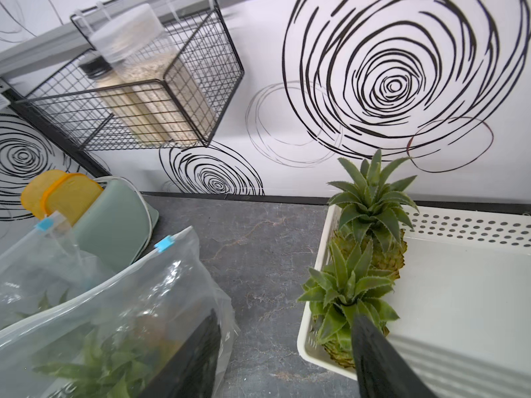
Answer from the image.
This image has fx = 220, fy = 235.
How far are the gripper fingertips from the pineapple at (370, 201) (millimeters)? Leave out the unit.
199
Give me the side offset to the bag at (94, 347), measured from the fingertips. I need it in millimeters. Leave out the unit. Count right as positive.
-178
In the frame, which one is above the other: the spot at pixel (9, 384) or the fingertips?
The fingertips
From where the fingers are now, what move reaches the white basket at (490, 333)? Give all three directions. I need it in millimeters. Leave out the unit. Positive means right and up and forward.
[291, -217, 143]
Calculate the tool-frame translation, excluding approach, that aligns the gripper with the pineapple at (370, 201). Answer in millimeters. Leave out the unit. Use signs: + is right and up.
[97, -32]
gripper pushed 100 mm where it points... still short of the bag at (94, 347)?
No
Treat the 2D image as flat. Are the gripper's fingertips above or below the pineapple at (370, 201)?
Below
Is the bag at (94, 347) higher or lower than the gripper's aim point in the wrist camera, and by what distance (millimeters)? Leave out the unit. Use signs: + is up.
-119
